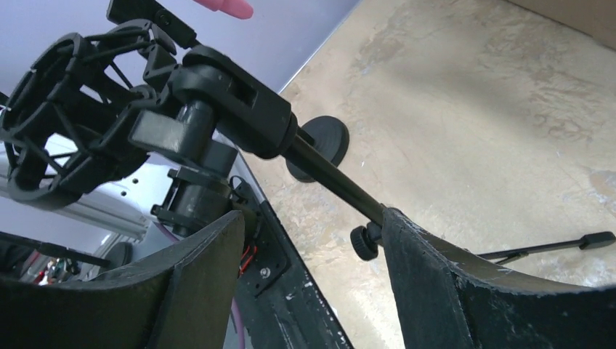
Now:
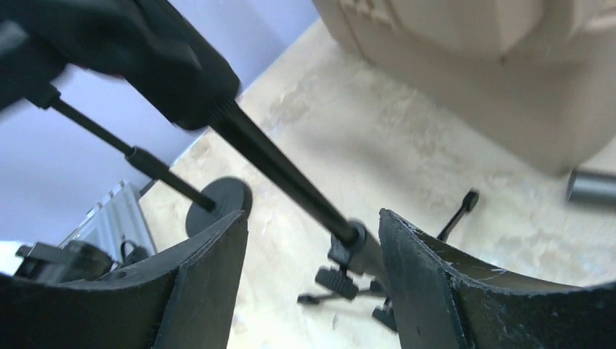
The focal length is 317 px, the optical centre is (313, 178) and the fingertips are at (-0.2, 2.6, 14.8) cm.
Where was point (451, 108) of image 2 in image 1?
[575, 28]
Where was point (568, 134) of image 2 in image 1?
out of view
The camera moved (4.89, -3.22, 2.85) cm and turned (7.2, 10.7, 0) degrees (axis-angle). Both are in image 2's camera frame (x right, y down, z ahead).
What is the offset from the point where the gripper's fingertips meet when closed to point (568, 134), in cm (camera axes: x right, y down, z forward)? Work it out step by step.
Match in image 1: out of view, so can't triangulate
Depth by eye ≈ 21.4 cm
Right of the camera ≈ 17.5 cm
Down from the camera ≈ -3.0 cm
Offset = (right, down, depth) − fingertips = (17.5, -3.0, 21.4) − (-0.2, 2.6, 14.8) = (17.7, -5.6, 6.6) cm
Between the fingers? no
